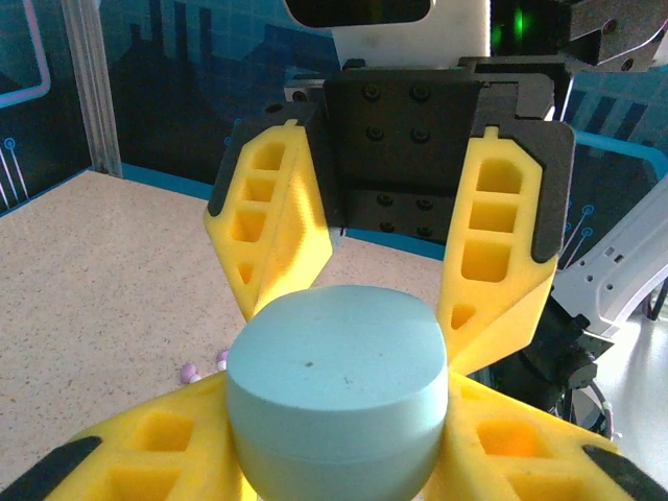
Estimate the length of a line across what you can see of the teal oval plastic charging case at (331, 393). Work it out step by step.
Physical size ≈ 3.5 cm
Opposite edges: (227, 393), (447, 393)
Size in the image = 447 - 227 = 220 px
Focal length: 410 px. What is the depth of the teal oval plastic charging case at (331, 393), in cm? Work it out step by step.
Distance from the camera = focal length × physical size / size in the image = 410 × 3.5 / 220 = 6.5 cm
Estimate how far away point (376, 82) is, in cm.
13.0
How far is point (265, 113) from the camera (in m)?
0.135
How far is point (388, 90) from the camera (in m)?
0.130
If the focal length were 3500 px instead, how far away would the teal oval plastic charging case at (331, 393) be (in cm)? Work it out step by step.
Distance from the camera = focal length × physical size / size in the image = 3500 × 3.5 / 220 = 55.7 cm
